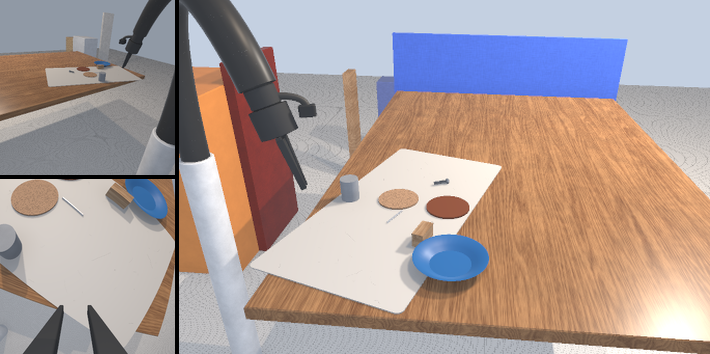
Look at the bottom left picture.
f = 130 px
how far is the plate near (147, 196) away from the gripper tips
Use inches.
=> 13.9 inches
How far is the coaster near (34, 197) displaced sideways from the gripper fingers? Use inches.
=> 3.1 inches left
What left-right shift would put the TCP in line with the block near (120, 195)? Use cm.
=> 9.3 centimeters right
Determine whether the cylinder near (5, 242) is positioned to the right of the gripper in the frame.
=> no
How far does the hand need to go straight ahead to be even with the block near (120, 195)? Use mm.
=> 141 millimeters
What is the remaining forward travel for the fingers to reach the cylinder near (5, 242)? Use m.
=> 0.041 meters
